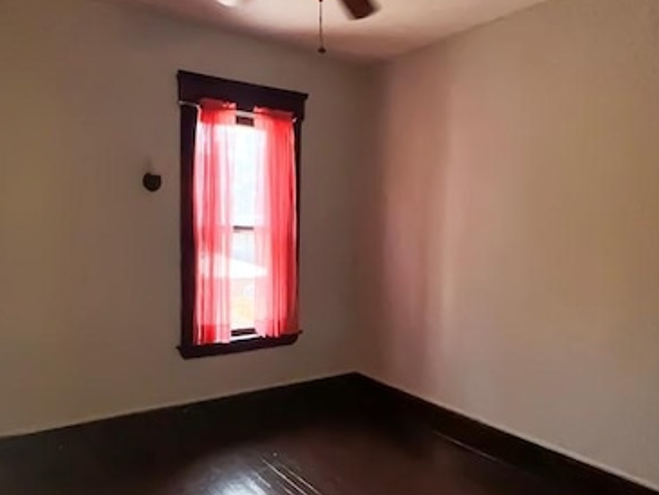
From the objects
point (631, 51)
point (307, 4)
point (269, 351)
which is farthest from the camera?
point (269, 351)

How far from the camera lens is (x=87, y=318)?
3311 mm

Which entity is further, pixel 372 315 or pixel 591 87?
pixel 372 315

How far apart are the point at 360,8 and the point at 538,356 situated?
2.06m

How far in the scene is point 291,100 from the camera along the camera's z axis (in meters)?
4.08

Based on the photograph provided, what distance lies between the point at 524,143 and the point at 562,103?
29cm

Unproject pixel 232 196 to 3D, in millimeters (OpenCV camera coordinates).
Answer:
(-641, -322, 3788)

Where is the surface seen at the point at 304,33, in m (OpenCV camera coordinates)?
(-0.15, -1.35, 3.79)

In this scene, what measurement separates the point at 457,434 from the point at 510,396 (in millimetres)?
482

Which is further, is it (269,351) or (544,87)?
(269,351)

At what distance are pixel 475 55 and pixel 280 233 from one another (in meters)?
1.71

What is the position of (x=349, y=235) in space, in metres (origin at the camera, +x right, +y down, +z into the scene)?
(0.16, -0.07, 4.46)

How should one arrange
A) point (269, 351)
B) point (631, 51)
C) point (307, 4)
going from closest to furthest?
point (631, 51), point (307, 4), point (269, 351)

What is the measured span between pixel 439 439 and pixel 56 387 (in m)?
2.38

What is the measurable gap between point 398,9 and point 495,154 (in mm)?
988

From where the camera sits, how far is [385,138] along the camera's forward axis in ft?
14.0

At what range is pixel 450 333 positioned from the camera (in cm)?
371

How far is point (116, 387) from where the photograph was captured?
11.1 ft

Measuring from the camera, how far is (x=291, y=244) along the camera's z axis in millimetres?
4069

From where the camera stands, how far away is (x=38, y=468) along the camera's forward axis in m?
2.96

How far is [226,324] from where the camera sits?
379 centimetres

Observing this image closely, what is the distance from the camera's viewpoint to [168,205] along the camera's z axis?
3.58m

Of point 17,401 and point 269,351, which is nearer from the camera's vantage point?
point 17,401
